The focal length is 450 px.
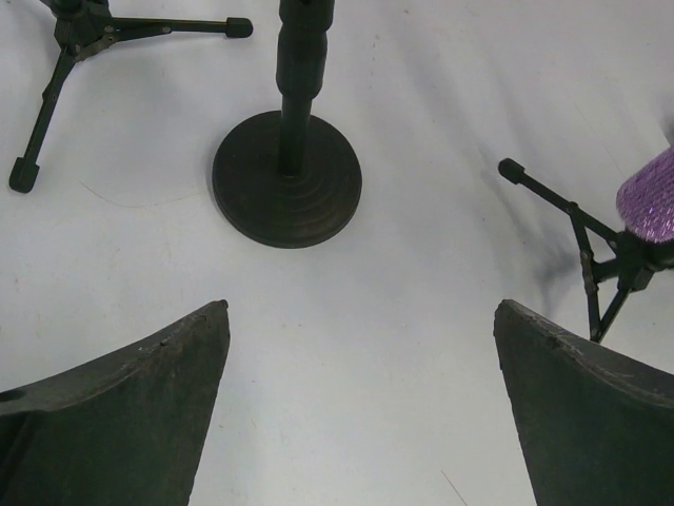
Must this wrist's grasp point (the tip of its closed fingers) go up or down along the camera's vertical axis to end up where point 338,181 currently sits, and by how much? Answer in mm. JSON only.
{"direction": "up", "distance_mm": 72}

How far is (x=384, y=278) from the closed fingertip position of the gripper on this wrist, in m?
0.188

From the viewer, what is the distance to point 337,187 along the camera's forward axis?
33.8cm

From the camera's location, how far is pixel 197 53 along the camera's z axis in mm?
374

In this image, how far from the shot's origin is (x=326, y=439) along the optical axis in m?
0.293

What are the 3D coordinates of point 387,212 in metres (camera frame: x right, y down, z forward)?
(0.040, -0.032, 0.353)

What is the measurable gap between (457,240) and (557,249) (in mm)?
89

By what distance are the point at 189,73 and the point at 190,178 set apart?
9.4cm

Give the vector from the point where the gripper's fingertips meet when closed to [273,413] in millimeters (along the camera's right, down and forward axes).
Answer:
(-49, 84, 145)

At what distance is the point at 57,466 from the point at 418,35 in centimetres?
43.7

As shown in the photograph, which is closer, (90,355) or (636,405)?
(636,405)

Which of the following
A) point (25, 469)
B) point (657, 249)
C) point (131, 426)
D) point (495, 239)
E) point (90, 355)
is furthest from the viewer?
point (495, 239)

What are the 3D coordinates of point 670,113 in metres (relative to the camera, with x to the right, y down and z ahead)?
(0.340, -0.143, 0.436)

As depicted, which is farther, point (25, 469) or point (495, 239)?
point (495, 239)

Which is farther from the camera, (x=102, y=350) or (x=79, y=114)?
(x=79, y=114)

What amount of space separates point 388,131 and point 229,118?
0.128m

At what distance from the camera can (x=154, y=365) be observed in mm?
99

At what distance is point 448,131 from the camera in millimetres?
387

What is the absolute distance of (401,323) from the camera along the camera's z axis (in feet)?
1.068

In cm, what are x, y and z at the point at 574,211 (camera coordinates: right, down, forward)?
(19.0, -3.3, 34.8)

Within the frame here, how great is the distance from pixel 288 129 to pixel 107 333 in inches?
6.76

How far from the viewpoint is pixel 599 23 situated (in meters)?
0.464

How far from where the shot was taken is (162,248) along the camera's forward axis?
31.8cm

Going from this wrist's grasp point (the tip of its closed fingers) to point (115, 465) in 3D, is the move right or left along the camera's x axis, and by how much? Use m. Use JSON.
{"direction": "left", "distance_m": 0.048}

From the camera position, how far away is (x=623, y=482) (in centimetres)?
7.2

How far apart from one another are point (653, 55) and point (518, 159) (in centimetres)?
23.4

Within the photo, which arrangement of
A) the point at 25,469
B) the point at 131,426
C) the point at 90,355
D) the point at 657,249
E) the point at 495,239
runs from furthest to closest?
the point at 495,239, the point at 90,355, the point at 657,249, the point at 131,426, the point at 25,469
